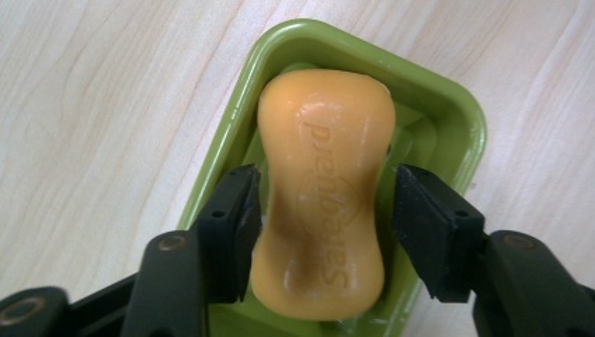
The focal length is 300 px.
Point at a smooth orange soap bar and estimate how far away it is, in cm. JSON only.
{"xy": [324, 108], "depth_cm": 8.4}
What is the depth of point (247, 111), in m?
0.110
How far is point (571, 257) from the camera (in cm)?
15.0
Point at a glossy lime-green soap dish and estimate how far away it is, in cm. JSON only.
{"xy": [438, 136], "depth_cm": 12.7}
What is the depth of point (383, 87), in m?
0.102
